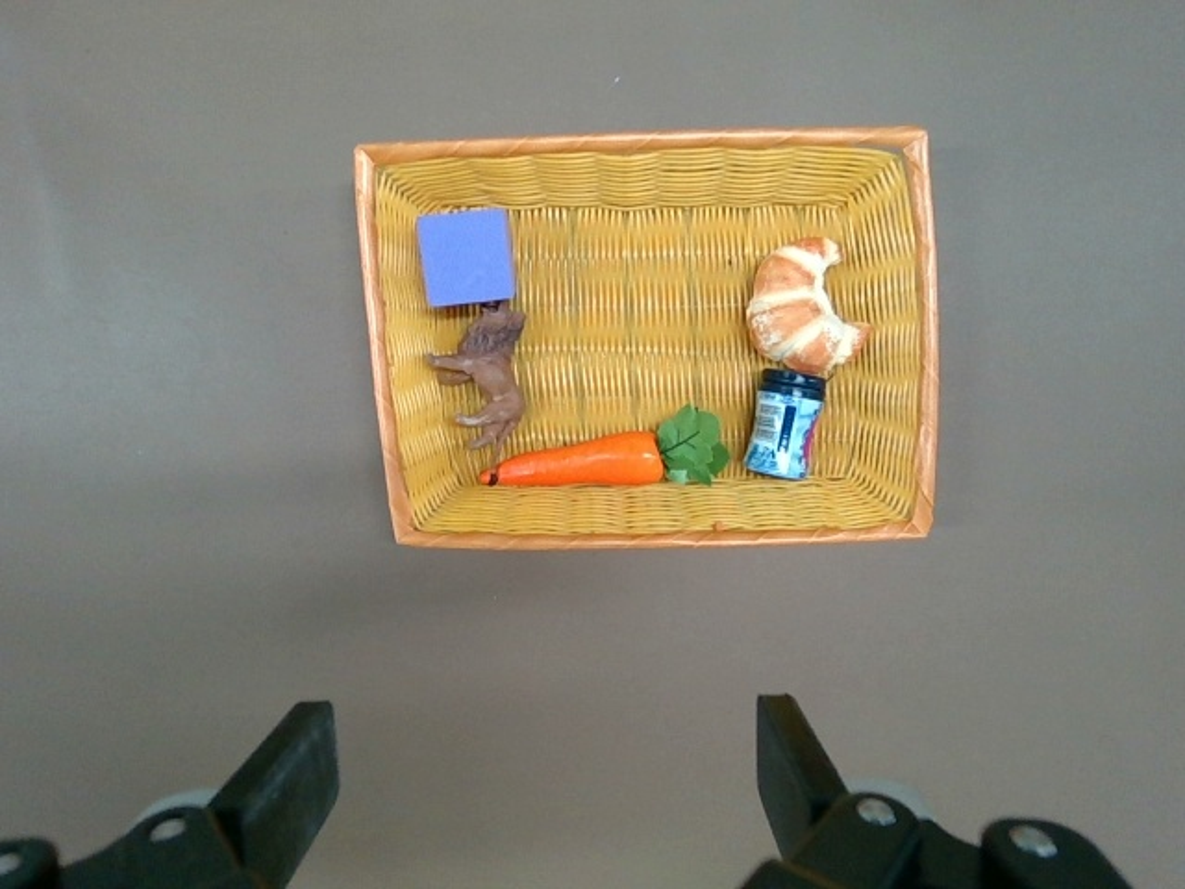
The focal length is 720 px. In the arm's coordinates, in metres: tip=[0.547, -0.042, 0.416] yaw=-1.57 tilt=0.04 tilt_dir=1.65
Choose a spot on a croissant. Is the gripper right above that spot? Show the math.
Croissant: at (797, 328)
Going straight down, the gripper lands at: (599, 466)
Offset right in the image ≈ 0.143 m
Offset up in the image ≈ 0.100 m
Image right, in the arm's axes = (cos(yaw), sin(yaw)) = (cos(-1.57), sin(-1.57)) = (0.001, -1.000)
Image up, in the arm's axes = (-sin(yaw), cos(yaw)) = (1.000, 0.001)
Move = offset right × image right + offset up × image up = 0.143 × (0.001, -1.000) + 0.100 × (1.000, 0.001) = (0.100, -0.143) m
Target = tip + move = (0.547, -0.042) + (0.100, -0.143) = (0.647, -0.185) m
Length of the move = √(0.100² + (-0.143)²) = 0.174 m
Lined up (within 0.02 m)? 0.174 ≥ 0.02, so no
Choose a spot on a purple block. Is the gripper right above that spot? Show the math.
Purple block: at (463, 245)
Going straight down, the gripper lands at: (599, 466)
Offset right in the image ≈ -0.089 m
Offset up in the image ≈ 0.158 m
Image right, in the arm's axes = (cos(yaw), sin(yaw)) = (cos(-1.57), sin(-1.57)) = (0.001, -1.000)
Image up, in the arm's axes = (-sin(yaw), cos(yaw)) = (1.000, 0.001)
Move = offset right × image right + offset up × image up = -0.089 × (0.001, -1.000) + 0.158 × (1.000, 0.001) = (0.158, 0.089) m
Target = tip + move = (0.547, -0.042) + (0.158, 0.089) = (0.705, 0.047) m
Length of the move = √(0.158² + 0.089²) = 0.181 m
Lined up (within 0.02 m)? 0.181 ≥ 0.02, so no
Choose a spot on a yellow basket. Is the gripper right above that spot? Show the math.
Yellow basket: at (643, 232)
Going straight down, the gripper lands at: (599, 466)
Offset right in the image ≈ 0.035 m
Offset up in the image ≈ 0.175 m
Image right, in the arm's axes = (cos(yaw), sin(yaw)) = (cos(-1.57), sin(-1.57)) = (0.001, -1.000)
Image up, in the arm's axes = (-sin(yaw), cos(yaw)) = (1.000, 0.001)
Move = offset right × image right + offset up × image up = 0.035 × (0.001, -1.000) + 0.175 × (1.000, 0.001) = (0.175, -0.035) m
Target = tip + move = (0.547, -0.042) + (0.175, -0.035) = (0.722, -0.077) m
Length of the move = √(0.175² + (-0.035)²) = 0.178 m
Lined up (within 0.02 m)? 0.178 ≥ 0.02, so no
